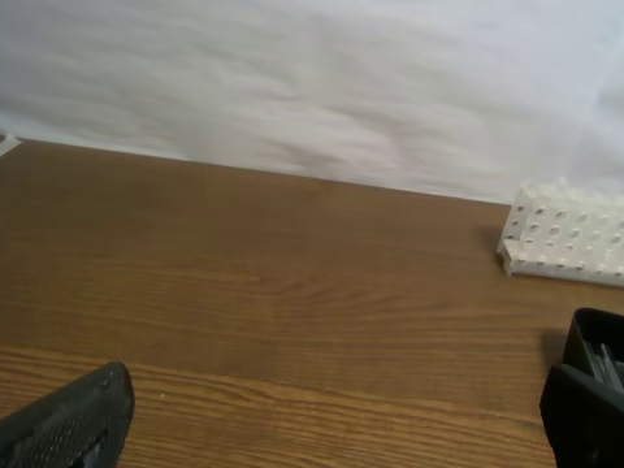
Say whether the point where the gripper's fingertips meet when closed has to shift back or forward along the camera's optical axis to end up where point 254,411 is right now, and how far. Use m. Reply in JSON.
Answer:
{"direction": "forward", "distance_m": 0.193}

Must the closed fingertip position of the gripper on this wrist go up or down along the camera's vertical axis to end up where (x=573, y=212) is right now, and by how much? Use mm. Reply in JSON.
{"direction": "up", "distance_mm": 59}

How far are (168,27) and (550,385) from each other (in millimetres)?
621

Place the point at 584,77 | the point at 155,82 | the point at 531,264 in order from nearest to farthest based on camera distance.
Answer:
the point at 531,264 → the point at 584,77 → the point at 155,82

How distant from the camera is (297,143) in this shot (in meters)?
0.62

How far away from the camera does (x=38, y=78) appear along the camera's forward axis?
0.63 m

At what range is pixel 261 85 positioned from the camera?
1.930ft

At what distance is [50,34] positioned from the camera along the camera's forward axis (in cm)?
59.8

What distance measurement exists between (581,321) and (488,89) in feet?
1.11

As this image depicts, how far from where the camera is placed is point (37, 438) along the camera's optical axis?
0.238 ft

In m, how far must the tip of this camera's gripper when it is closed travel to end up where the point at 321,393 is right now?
0.23

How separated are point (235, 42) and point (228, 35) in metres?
0.01

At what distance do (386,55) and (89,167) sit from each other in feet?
1.45

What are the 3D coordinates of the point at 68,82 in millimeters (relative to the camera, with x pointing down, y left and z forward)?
(-221, 354, 629)

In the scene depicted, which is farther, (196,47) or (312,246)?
(196,47)

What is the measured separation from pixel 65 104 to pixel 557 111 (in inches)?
27.80

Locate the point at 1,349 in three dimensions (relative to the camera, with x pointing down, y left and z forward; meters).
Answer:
(0.085, 0.229, 0.321)

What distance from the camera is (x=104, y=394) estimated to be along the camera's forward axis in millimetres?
90

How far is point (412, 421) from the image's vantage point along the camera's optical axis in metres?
0.29

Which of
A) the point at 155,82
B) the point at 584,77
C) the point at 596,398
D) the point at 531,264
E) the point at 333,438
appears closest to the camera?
the point at 596,398

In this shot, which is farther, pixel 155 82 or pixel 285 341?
pixel 155 82

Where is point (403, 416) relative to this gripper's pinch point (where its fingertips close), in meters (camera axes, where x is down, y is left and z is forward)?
(0.093, -0.060, 0.197)

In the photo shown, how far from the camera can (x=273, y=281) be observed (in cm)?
41.7

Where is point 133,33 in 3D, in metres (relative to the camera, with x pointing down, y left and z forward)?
(-0.272, 0.241, 0.580)

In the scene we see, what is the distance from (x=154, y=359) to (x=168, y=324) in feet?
0.13

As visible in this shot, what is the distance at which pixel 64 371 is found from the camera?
308 millimetres

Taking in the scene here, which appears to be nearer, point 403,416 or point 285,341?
point 403,416
